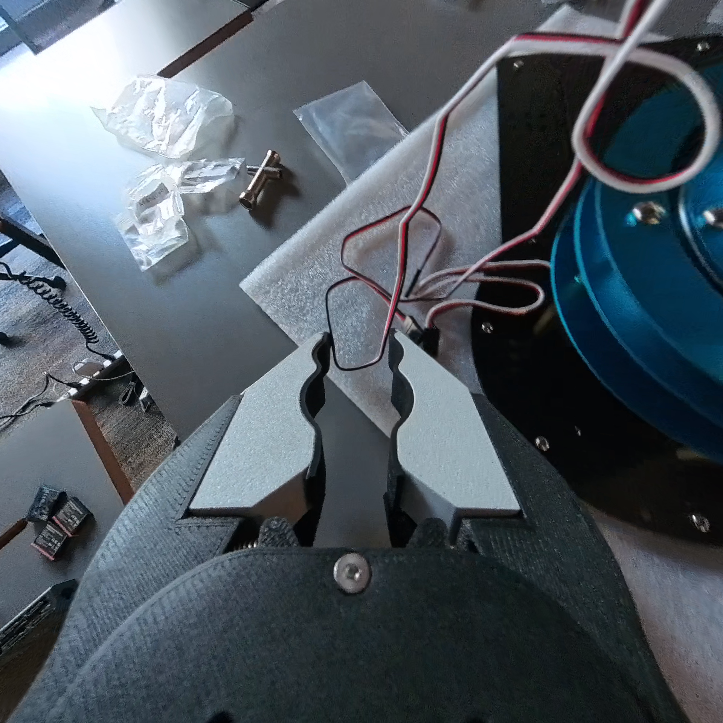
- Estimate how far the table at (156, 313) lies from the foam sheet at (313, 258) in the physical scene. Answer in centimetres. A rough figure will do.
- 10 cm.
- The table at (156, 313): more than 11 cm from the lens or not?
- Yes.
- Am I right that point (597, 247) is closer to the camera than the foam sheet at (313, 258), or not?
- Yes.
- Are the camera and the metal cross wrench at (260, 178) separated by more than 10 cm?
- Yes.
